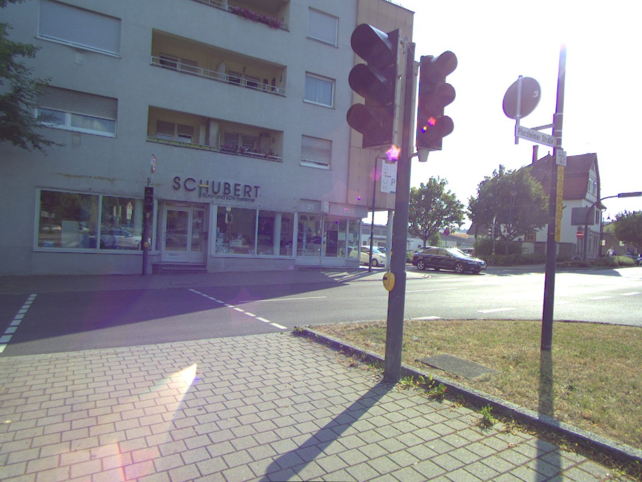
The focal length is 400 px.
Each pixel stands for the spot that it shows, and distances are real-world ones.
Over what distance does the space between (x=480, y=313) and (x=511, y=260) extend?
30.4 meters

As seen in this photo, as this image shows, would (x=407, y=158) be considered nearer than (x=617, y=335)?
Yes

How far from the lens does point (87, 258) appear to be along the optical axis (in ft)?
45.6

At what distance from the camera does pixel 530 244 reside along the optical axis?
43.1 meters

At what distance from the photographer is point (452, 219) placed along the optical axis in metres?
37.0

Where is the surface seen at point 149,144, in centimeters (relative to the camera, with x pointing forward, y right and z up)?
(1473, -646, 349)

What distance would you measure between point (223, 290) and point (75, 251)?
244 inches

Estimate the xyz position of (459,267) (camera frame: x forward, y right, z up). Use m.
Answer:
(23.57, 8.19, -1.50)

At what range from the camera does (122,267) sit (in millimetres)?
14449

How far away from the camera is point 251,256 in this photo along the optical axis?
16.9 metres

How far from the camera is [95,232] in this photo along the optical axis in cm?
1395

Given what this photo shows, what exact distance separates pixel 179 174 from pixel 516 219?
32284mm

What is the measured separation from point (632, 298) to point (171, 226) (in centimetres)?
1913

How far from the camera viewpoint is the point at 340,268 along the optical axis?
1885cm

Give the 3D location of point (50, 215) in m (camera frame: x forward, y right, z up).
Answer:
(17.97, -12.49, 1.15)

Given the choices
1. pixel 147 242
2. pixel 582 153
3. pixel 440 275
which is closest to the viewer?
pixel 147 242

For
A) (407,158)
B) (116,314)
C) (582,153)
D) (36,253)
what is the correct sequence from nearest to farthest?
(407,158) → (116,314) → (36,253) → (582,153)

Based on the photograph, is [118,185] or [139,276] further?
[118,185]

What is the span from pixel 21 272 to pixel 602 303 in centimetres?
1764

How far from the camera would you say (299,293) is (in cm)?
1109

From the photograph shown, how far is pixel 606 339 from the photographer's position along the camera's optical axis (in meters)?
6.15

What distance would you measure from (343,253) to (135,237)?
9625 mm
